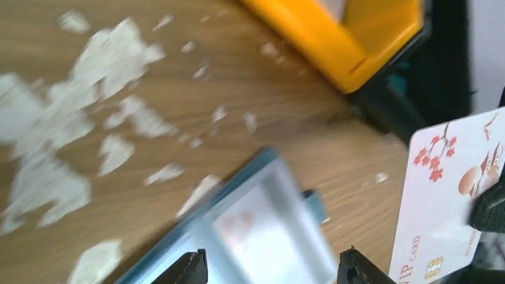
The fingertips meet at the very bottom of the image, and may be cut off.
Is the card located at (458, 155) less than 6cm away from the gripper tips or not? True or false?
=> false
